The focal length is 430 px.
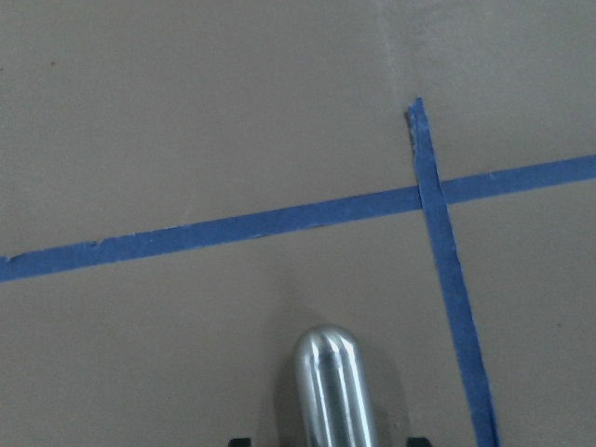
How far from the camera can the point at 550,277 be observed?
173 millimetres

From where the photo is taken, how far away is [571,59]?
188mm

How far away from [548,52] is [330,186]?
0.373 feet

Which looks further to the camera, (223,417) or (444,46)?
(444,46)

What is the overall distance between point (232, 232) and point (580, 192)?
144mm

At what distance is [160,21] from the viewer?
18.4 centimetres

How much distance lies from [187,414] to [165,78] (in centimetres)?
13.4

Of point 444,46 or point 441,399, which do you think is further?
point 444,46

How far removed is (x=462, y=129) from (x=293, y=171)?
7.3cm

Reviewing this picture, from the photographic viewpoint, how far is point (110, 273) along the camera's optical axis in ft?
0.552

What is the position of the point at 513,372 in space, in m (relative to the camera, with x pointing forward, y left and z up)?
(0.167, -0.083, -0.057)

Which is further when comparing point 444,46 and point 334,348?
point 444,46

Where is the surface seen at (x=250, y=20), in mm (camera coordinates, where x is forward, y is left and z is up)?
(186, 21, 88)

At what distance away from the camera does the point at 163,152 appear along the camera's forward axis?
17.6 cm

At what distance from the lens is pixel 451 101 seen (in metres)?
0.183

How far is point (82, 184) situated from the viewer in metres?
0.173

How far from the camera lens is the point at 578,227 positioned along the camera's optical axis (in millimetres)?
176

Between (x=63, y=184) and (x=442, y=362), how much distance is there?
0.540ft

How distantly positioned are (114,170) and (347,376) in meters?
0.121

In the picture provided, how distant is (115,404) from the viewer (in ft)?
0.528

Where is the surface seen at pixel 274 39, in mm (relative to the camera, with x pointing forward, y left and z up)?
(185, 10, 80)
